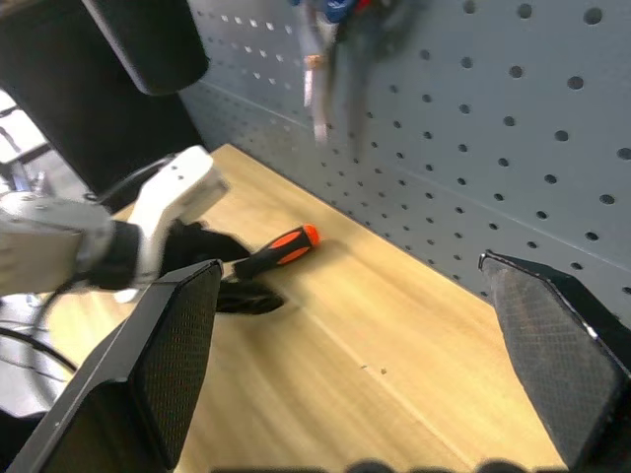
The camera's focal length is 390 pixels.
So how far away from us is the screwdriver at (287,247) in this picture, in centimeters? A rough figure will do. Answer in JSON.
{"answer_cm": 36}
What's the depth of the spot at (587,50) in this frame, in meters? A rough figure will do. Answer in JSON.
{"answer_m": 0.15}
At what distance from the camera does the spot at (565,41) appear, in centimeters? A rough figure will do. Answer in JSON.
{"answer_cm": 15}
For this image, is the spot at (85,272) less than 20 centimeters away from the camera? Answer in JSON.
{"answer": false}
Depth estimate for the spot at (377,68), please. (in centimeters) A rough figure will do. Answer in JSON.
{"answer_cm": 24}
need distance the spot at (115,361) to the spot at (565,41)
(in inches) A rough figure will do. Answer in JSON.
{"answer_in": 7}
